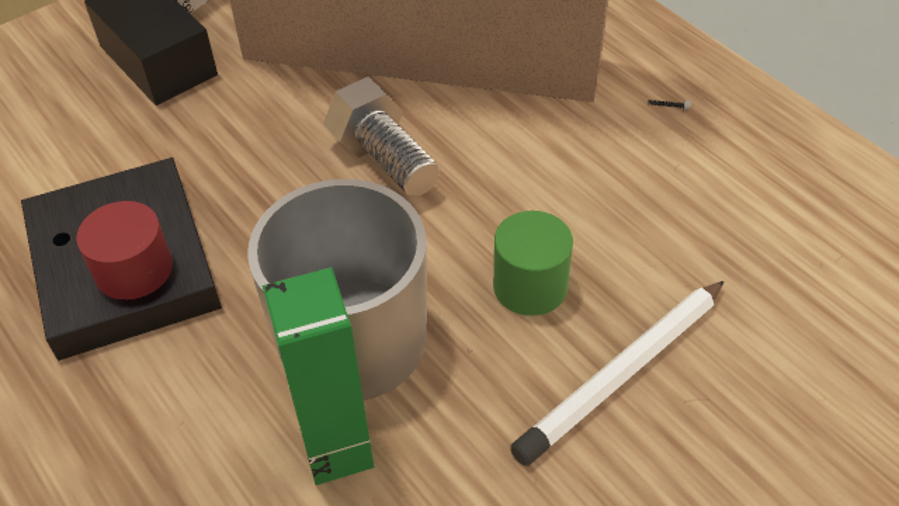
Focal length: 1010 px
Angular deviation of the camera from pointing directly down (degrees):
39°
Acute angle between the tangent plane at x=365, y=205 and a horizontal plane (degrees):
89°
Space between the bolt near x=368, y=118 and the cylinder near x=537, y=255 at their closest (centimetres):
5 cm
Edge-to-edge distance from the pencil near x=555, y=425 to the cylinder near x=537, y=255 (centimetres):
4 cm
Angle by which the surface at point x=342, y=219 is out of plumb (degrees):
2°
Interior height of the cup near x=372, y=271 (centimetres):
6 cm
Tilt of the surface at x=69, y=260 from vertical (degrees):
90°
